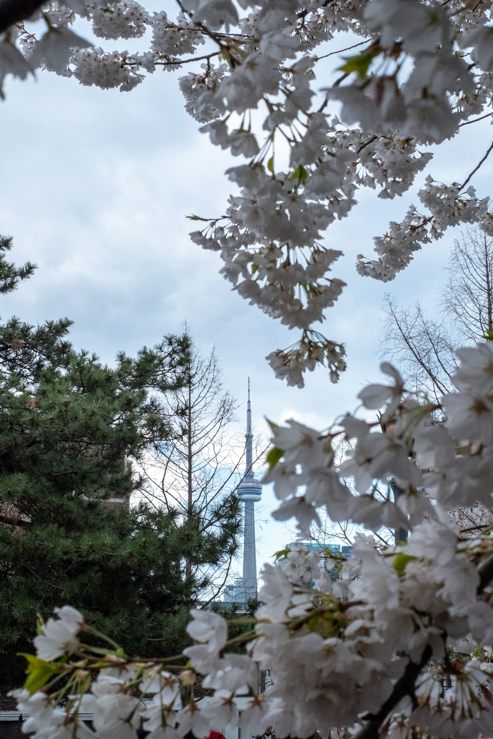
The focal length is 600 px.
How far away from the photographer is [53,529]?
16.9 feet

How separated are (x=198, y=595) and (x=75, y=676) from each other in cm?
759

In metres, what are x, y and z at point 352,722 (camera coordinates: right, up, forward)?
(0.10, -0.33, 0.57)

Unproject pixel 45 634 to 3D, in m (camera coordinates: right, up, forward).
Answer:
(-0.20, -0.26, 0.58)

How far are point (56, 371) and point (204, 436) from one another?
4.20m

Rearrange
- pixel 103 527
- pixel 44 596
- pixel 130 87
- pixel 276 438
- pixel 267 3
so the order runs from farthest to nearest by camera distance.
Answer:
pixel 103 527 > pixel 44 596 > pixel 130 87 > pixel 267 3 > pixel 276 438

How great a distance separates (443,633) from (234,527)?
7.39 m

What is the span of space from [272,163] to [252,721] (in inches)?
27.5

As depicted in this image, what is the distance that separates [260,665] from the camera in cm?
61

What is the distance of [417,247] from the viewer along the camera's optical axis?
2801mm

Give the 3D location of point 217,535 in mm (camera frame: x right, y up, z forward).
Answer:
(-362, -2080, 7504)

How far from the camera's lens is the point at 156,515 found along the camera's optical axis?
6.41 meters

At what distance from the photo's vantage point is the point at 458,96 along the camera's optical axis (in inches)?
89.4

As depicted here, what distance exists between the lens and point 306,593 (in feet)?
2.09

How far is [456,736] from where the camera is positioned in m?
0.67

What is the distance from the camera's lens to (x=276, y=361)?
112 cm

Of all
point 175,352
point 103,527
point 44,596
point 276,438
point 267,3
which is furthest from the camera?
point 175,352

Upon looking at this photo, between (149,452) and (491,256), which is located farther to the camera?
(149,452)

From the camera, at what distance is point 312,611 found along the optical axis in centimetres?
59

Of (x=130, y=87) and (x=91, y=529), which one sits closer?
(x=130, y=87)

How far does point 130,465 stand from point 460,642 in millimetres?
6646

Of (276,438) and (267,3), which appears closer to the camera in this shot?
(276,438)

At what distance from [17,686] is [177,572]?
176 centimetres
